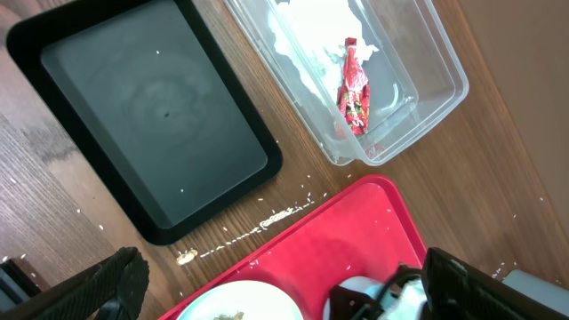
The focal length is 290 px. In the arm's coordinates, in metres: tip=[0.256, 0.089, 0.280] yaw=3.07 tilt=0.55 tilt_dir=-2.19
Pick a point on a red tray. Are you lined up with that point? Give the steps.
Red tray: pixel (352, 240)
Where the gripper would land: (215, 187)
Error right in the picture ≈ 0.202 m
Error up in the picture ≈ -0.085 m
Picture right, in the arm's axes = (cos(yaw), sin(yaw)) = (cos(3.07), sin(3.07)) = (-0.997, 0.072)
Picture up, in the arm's axes = (-sin(yaw), cos(yaw)) = (-0.072, -0.997)
Move = error right · picture right + error up · picture up = 0.202 · (-0.997, 0.072) + (-0.085) · (-0.072, -0.997) = (-0.195, 0.099) m
New position = tip + move = (0.256, 0.089) + (-0.195, 0.099) = (0.061, 0.188) m
Length of the move = √((-0.195)² + 0.099²) = 0.219 m
Lined up (within 0.02 m)? 0.219 ≥ 0.02, so no
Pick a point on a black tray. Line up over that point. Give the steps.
Black tray: pixel (121, 61)
Where the gripper would land: (215, 187)
Error right in the picture ≈ -0.112 m
Error up in the picture ≈ 0.152 m
Picture right, in the arm's axes = (cos(yaw), sin(yaw)) = (cos(3.07), sin(3.07)) = (-0.997, 0.072)
Picture up, in the arm's axes = (-sin(yaw), cos(yaw)) = (-0.072, -0.997)
Move = error right · picture right + error up · picture up = -0.112 · (-0.997, 0.072) + 0.152 · (-0.072, -0.997) = (0.101, -0.160) m
New position = tip + move = (0.256, 0.089) + (0.101, -0.160) = (0.357, -0.071) m
Length of the move = √(0.101² + (-0.160)²) = 0.189 m
Lined up before the move (within 0.02 m)? 0.189 ≥ 0.02, so no
